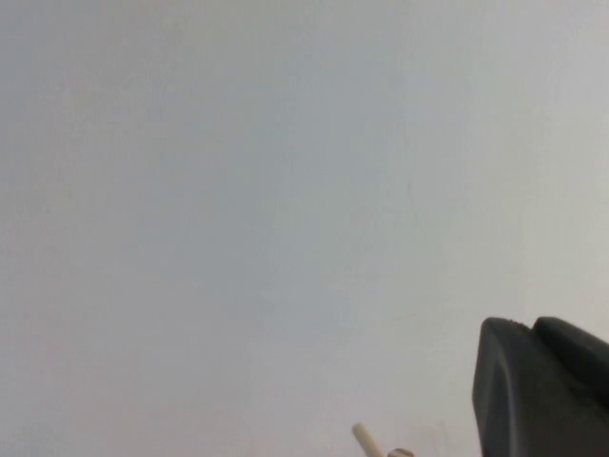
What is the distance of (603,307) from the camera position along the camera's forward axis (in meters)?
0.585

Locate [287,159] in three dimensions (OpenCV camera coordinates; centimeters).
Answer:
(-0.9, -6.9, 51.6)

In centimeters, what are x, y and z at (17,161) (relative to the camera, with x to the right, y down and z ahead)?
(-24.0, -6.4, 49.8)

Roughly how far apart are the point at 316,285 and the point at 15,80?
314mm

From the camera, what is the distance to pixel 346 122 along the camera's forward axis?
510 mm

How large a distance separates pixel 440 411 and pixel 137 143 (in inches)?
15.79

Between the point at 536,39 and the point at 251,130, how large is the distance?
25.8cm

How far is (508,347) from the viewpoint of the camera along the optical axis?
99 mm

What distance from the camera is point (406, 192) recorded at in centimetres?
53.3

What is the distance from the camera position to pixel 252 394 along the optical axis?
57.5 cm

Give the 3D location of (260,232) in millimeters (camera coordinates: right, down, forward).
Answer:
(-35, -3, 533)

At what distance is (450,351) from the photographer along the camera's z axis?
0.583 metres

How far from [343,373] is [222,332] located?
12.9 centimetres

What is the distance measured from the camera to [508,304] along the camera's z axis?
22.61 inches

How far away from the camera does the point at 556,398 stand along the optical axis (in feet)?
0.259

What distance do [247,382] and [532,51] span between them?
15.82 inches

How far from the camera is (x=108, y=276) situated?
0.532 m

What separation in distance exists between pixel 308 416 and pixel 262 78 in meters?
0.334
